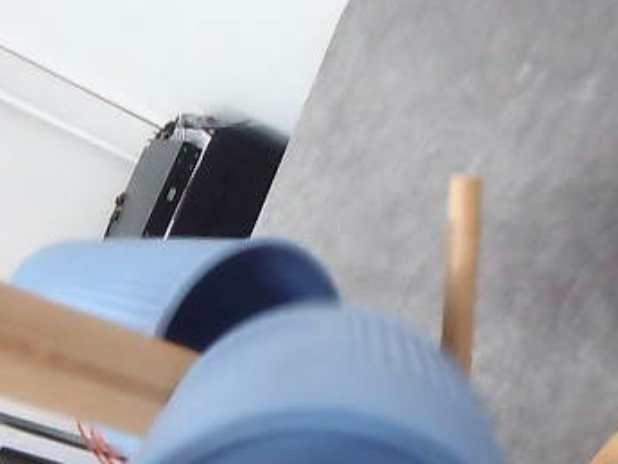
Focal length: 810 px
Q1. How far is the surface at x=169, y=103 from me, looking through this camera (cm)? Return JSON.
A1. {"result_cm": 193.8}

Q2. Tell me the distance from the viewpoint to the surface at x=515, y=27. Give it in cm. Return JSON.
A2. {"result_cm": 61.7}

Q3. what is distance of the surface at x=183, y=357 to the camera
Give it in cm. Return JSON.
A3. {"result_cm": 20.3}

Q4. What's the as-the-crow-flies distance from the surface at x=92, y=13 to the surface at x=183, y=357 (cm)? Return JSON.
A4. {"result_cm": 153.0}

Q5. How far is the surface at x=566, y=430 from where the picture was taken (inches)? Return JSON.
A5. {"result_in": 15.5}

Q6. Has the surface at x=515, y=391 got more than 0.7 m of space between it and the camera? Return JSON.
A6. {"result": false}

